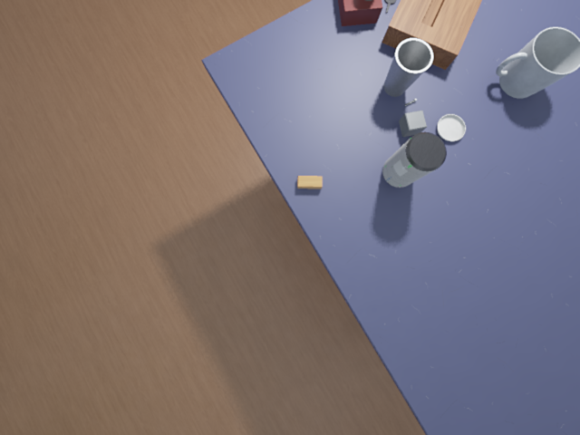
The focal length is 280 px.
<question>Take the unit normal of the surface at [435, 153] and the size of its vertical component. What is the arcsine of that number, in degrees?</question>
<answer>90°.</answer>
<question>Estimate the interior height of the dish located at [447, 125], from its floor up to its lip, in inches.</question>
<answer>0.3 inches.</answer>
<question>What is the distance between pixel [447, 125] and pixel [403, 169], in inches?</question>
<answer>7.8 inches.</answer>
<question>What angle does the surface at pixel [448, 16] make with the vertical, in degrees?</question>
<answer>90°.</answer>
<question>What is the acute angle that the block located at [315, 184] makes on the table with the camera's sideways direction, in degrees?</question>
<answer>1°.</answer>
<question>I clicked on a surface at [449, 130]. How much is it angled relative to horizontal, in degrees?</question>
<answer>0°.</answer>
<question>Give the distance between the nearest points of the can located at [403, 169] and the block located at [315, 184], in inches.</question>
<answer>4.9 inches.</answer>
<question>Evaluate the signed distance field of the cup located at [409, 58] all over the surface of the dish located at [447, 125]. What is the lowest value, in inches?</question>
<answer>3.6 inches.</answer>
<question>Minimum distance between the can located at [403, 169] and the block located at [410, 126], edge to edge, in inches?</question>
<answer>1.6 inches.</answer>
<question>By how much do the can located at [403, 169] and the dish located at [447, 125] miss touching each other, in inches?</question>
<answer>3.2 inches.</answer>
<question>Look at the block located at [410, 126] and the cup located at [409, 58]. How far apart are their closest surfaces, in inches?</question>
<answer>2.0 inches.</answer>
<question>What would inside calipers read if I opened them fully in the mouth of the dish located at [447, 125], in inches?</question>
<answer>2.2 inches.</answer>
